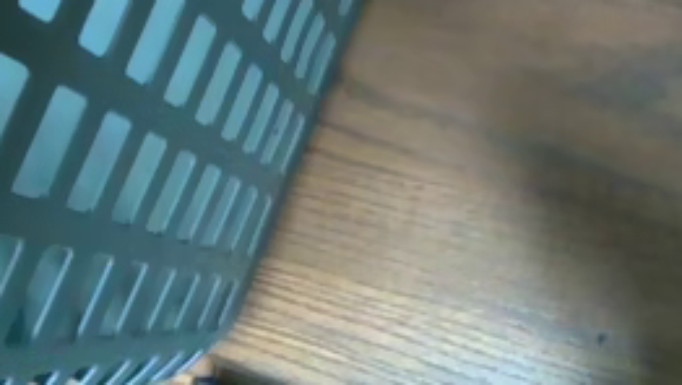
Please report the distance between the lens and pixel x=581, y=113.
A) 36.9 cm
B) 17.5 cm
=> A) 36.9 cm
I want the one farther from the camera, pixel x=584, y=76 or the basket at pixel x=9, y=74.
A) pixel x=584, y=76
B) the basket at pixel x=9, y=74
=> A) pixel x=584, y=76
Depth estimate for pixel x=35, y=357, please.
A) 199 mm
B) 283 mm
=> A) 199 mm
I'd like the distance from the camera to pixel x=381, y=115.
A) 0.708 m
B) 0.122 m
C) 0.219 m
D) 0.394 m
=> D) 0.394 m
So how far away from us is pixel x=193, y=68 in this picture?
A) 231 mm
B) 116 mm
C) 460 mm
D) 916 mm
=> A) 231 mm
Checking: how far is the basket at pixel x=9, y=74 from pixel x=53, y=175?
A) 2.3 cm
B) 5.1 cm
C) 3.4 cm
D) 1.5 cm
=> C) 3.4 cm
